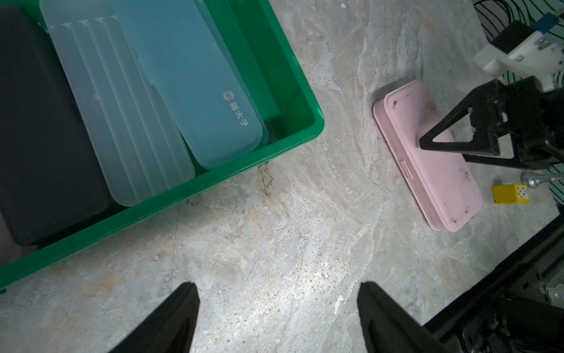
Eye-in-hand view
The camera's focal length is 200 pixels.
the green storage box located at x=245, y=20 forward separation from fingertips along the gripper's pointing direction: 9.5 in
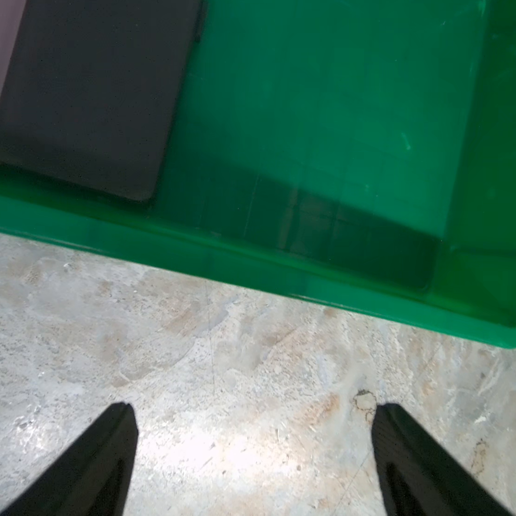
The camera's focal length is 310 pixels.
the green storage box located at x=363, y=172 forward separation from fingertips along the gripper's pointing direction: 5.4 in
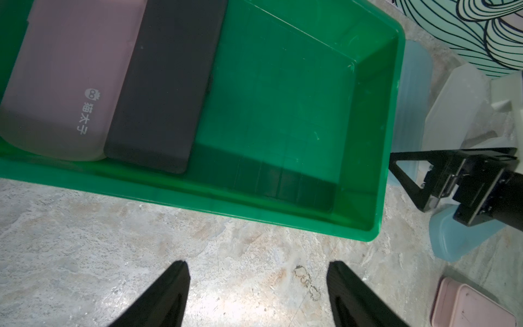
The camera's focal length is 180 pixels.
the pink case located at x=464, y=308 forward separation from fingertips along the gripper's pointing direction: 4.2 in
